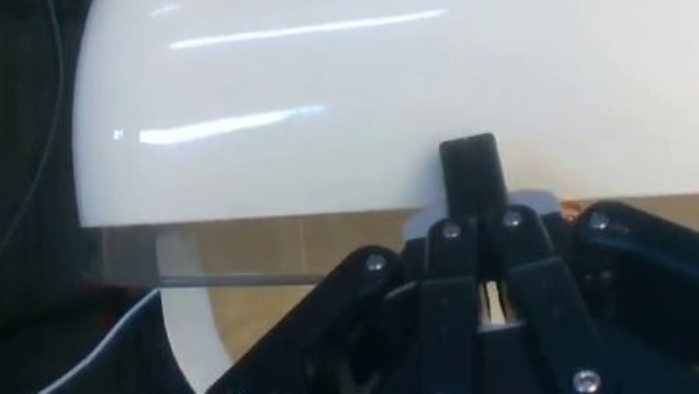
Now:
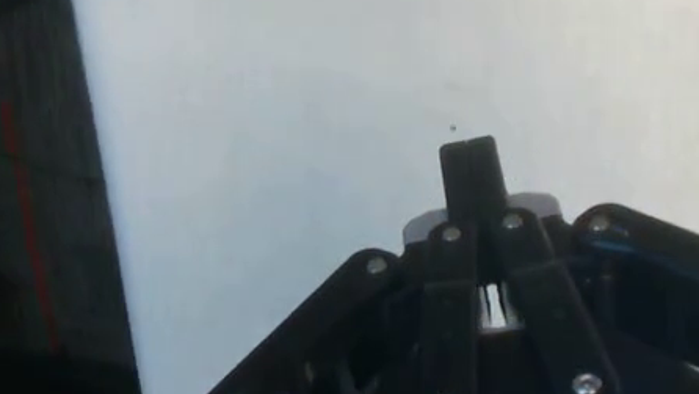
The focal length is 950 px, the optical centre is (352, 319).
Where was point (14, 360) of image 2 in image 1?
out of view
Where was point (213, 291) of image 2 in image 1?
out of view
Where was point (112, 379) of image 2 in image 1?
out of view
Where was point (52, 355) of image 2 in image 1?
out of view
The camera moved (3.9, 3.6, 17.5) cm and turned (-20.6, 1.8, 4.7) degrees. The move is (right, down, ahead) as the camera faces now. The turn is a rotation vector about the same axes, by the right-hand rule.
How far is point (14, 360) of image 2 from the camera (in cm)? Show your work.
Match in image 1: out of view, so can't triangulate
Depth by eye ≈ 171.4 cm
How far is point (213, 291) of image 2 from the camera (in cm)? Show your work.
Match in image 1: out of view, so can't triangulate
Depth by eye ≈ 49.8 cm
